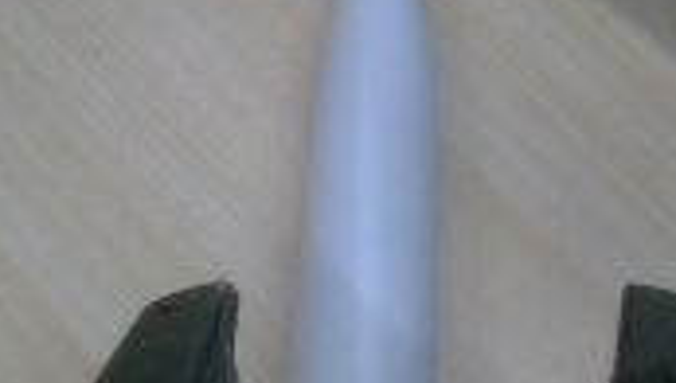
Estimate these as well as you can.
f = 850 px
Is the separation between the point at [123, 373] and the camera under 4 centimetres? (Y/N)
N

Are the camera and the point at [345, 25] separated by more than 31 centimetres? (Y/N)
N

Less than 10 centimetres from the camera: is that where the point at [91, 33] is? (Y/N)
N

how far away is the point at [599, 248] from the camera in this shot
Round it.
17 centimetres

